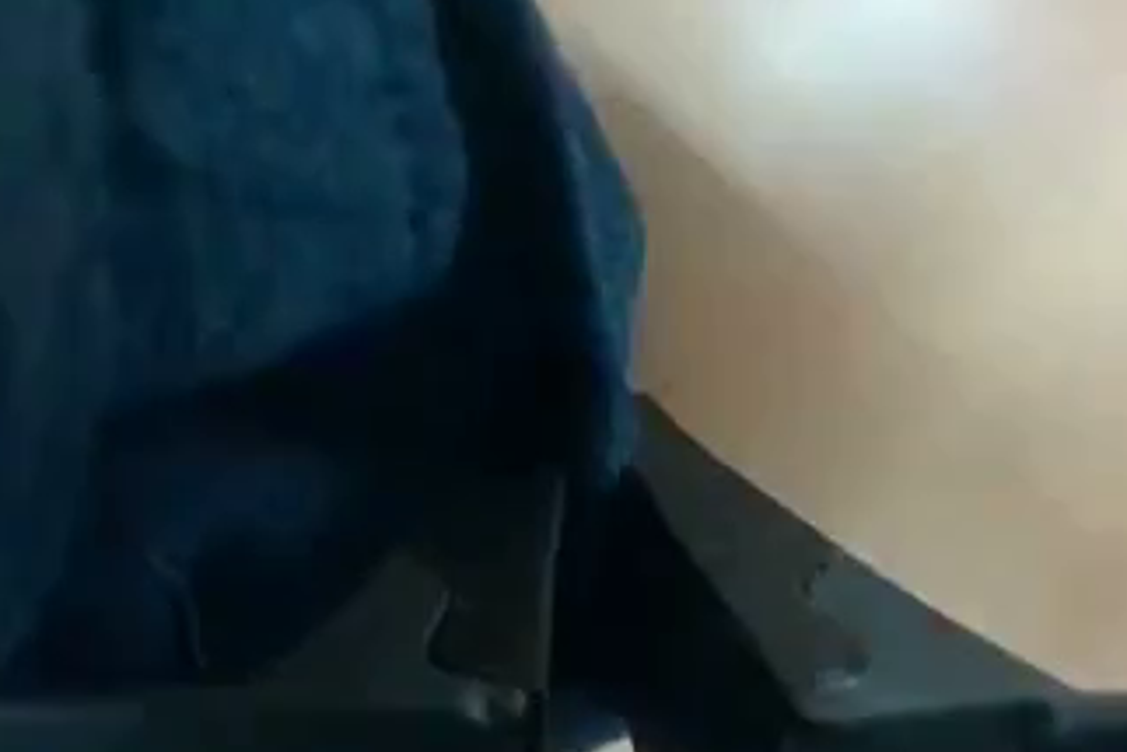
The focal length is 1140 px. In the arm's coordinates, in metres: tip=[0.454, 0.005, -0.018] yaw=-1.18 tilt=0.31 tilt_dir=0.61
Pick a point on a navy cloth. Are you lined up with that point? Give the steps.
Navy cloth: at (537, 449)
Spot straight below the gripper: (592, 463)
Offset right in the picture ≈ -0.004 m
Offset up in the picture ≈ 0.005 m
Picture right, in the arm's axes = (cos(yaw), sin(yaw)) = (cos(-1.18), sin(-1.18)) = (0.381, -0.925)
Picture up, in the arm's axes = (-sin(yaw), cos(yaw)) = (0.925, 0.381)
Move = offset right × picture right + offset up × picture up = -0.004 × (0.381, -0.925) + 0.005 × (0.925, 0.381) = (0.003, 0.006) m
Target = tip + move = (0.454, 0.005) + (0.003, 0.006) = (0.457, 0.011) m
Length of the move = √(0.003² + 0.006²) = 0.007 m
Lined up (within 0.02 m)? 0.007 < 0.02, so yes
